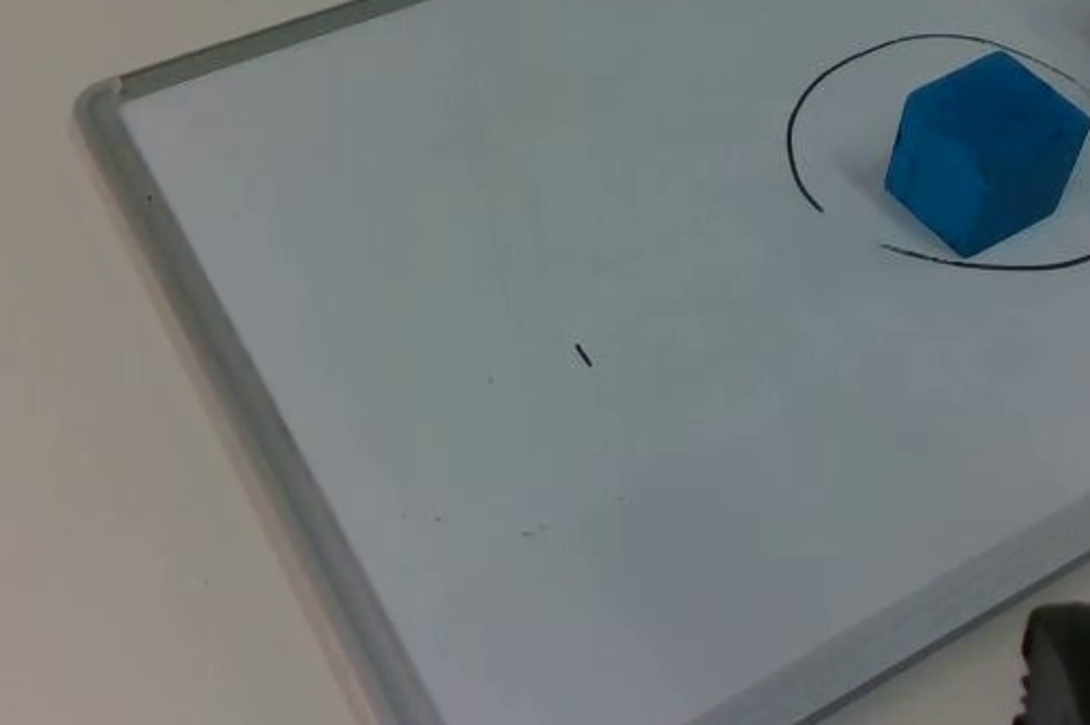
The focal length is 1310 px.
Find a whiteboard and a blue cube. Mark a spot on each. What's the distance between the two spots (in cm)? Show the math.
Whiteboard: at (651, 460), depth ~ 45.2 cm
Blue cube: at (988, 144), depth ~ 47.8 cm
Offset across the image ~ 16.6 cm
Depth offset = 47.8 - 45.2 = 2.6 cm
Straight-line distance = sqrt(offset across the image**2 + depth offset**2) = sqrt(16.6**2 + 2.6**2) = 16.8 cm
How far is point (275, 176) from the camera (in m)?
0.543
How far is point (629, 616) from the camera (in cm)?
41.3
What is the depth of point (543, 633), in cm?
41.0
